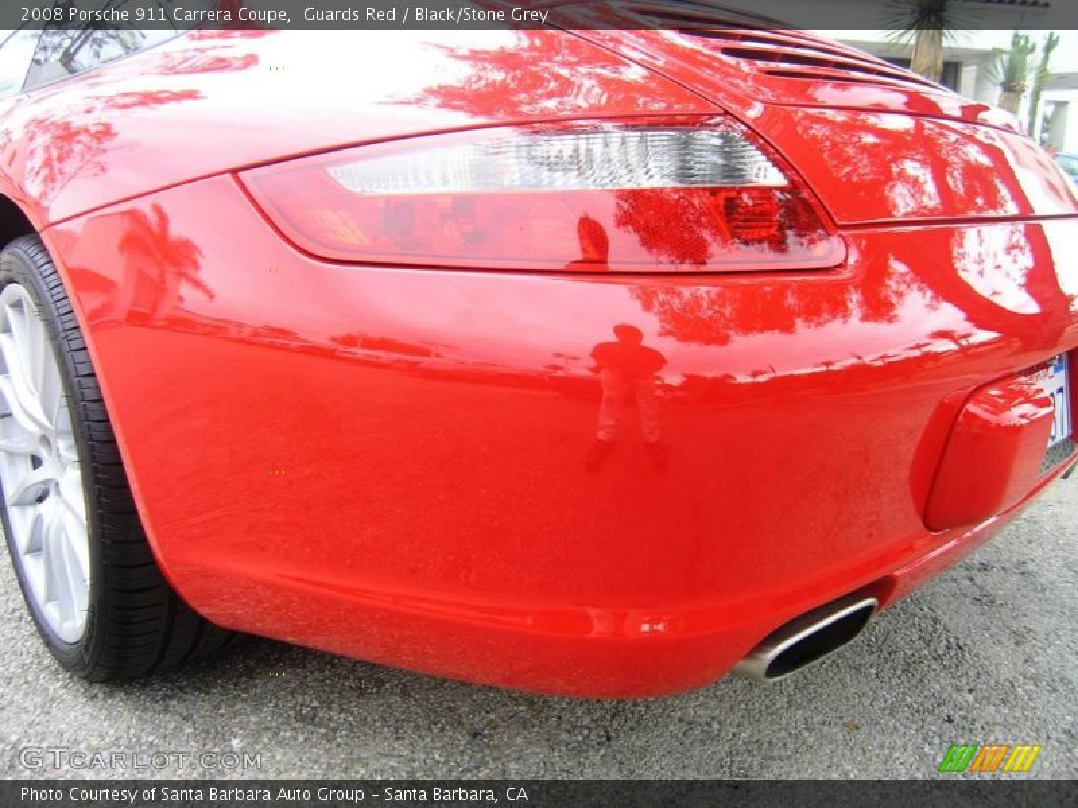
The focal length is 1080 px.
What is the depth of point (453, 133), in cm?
116.2
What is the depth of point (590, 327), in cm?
106.5
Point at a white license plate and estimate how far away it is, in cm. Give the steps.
Position in the image: (1059, 397)
Endpoints: (1055, 357), (1062, 442)
Apparent size = sqrt((1062 - 1055)^2 + (442 - 357)^2) = 85 px
Real size: about 11.6 cm
Depth = focal length * real size / apparent size = 1080 * 11.6 / 85 = 147.4 cm
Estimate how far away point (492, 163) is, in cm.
115.2
